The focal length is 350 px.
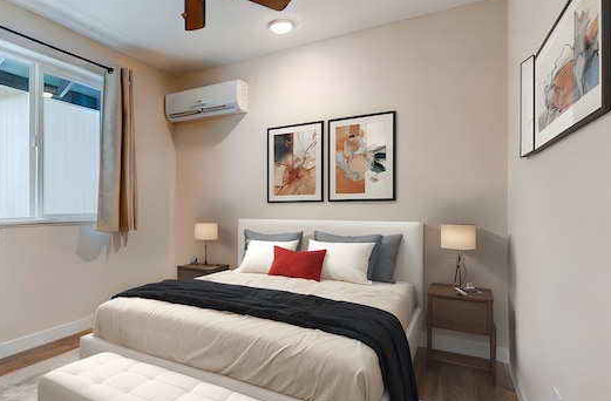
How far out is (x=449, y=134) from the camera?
10.1ft

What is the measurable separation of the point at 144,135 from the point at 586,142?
3.90 metres

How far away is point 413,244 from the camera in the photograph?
3044 mm

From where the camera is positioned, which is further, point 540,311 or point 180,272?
point 180,272

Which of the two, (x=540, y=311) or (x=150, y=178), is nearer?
(x=540, y=311)

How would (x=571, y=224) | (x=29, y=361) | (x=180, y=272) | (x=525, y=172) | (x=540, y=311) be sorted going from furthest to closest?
1. (x=180, y=272)
2. (x=29, y=361)
3. (x=525, y=172)
4. (x=540, y=311)
5. (x=571, y=224)

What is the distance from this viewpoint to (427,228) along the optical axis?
10.3 ft

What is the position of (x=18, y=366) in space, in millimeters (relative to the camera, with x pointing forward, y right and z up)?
(2465, -2163, -1249)

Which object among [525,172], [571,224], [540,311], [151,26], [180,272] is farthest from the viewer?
[180,272]

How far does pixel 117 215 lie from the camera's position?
3.36 meters

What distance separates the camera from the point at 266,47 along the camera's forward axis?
3.67 m

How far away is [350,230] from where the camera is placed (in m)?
3.28

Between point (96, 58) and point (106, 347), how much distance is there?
9.13ft

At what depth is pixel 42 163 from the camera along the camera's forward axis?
2.96 metres

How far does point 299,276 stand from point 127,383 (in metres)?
1.53

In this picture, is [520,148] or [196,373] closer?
[196,373]

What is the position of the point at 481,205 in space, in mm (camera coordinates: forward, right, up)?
(2971, 1419, -43)

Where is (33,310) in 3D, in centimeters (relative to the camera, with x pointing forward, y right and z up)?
(282, -233, -94)

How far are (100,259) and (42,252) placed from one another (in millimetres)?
569

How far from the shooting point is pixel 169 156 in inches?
168

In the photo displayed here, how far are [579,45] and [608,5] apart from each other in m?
0.23

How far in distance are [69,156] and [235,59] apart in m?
2.03

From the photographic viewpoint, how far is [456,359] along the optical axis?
9.44ft
